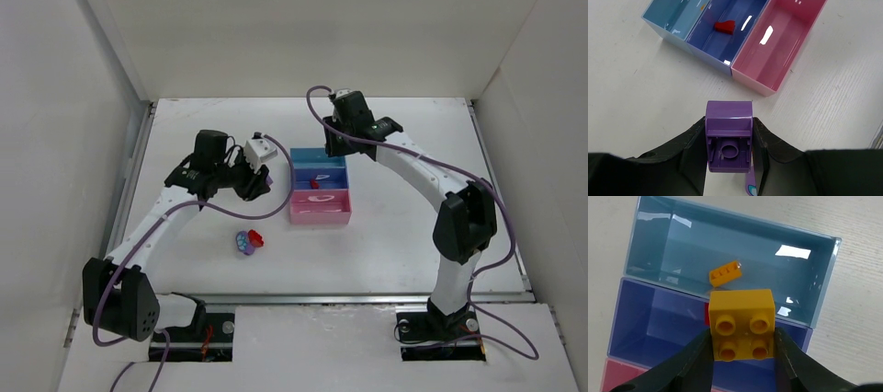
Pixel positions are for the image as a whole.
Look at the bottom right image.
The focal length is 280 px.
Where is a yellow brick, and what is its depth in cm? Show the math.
Pixel: (742, 325)
Endpoints: (741, 290), (743, 359)
Size in pixels = sqrt((743 - 741)**2 + (359 - 290)**2) = 69 px
True size ~ 3.5 cm
Distance = focal length * true size / size in pixels = 280 * 3.5 / 69 = 14.2 cm
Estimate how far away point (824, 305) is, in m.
0.29
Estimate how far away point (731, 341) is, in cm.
13.6
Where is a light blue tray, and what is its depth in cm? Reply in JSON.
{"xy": [738, 246], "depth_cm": 28.9}
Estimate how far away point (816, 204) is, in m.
0.28
